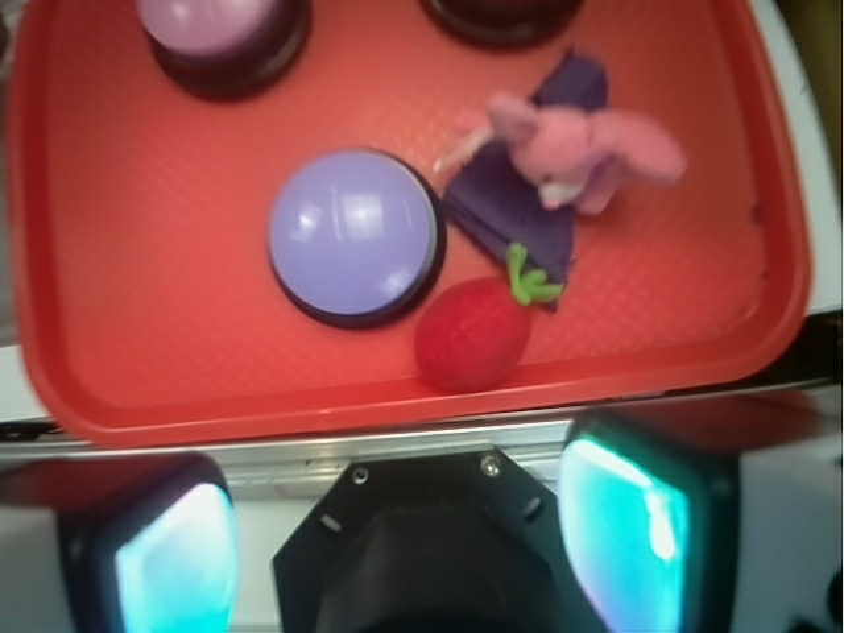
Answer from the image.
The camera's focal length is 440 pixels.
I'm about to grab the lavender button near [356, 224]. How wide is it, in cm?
8 centimetres.
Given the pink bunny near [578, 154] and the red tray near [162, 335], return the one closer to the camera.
The pink bunny.
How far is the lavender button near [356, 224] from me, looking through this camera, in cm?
18 centimetres.
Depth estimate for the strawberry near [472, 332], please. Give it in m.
0.18 metres.
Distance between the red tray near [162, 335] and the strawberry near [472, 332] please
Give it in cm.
16 centimetres.
